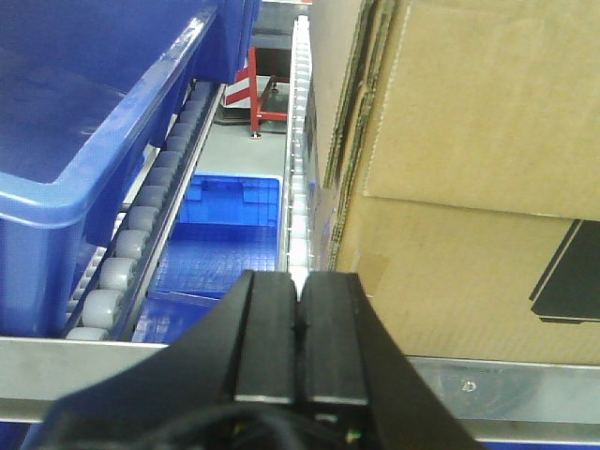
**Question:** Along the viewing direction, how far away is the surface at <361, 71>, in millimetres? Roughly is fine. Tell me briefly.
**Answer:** In camera coordinates, the surface at <361, 71> has a depth of 213 mm.

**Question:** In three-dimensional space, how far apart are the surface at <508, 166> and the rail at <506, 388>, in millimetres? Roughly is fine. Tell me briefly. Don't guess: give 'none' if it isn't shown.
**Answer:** The distance separating the surface at <508, 166> and the rail at <506, 388> is roughly 188 mm.

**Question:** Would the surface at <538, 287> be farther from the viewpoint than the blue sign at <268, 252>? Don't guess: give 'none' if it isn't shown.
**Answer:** none

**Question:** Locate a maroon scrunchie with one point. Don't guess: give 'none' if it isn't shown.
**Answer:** none

